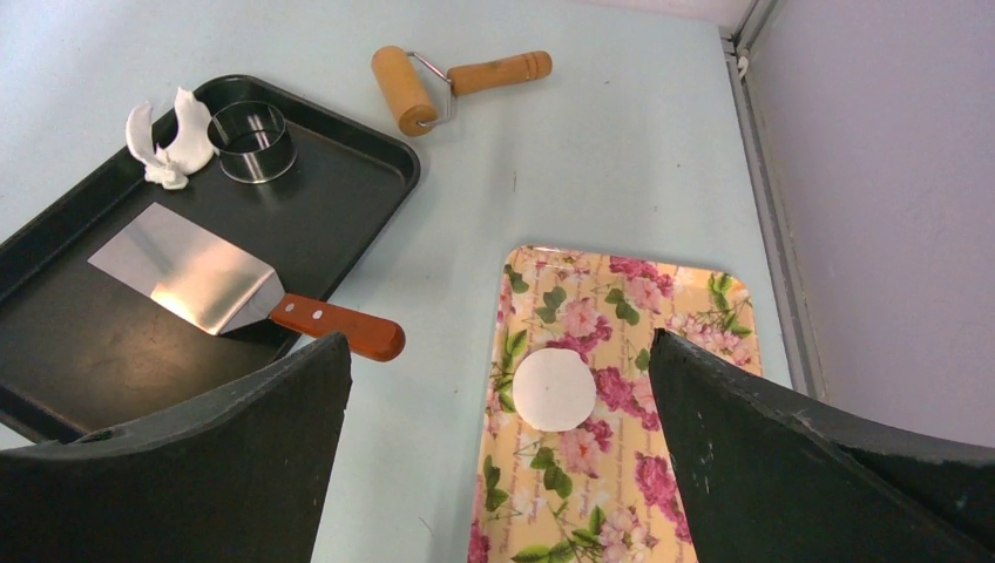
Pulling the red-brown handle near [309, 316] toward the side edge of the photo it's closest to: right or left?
left
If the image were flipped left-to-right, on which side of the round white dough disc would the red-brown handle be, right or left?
right
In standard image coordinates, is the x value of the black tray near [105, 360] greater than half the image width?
no
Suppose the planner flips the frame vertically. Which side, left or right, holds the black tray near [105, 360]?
left
